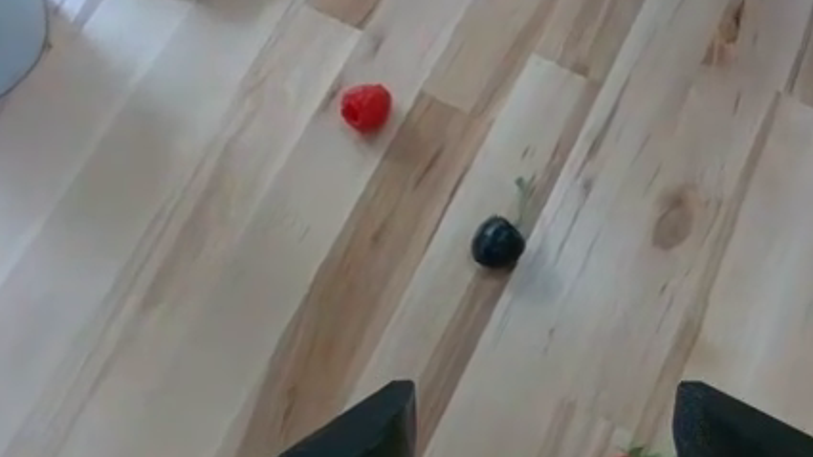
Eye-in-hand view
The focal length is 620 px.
Would you say the dark berry at (x=496, y=243) is less than 40 cm from the gripper's fingertips? yes
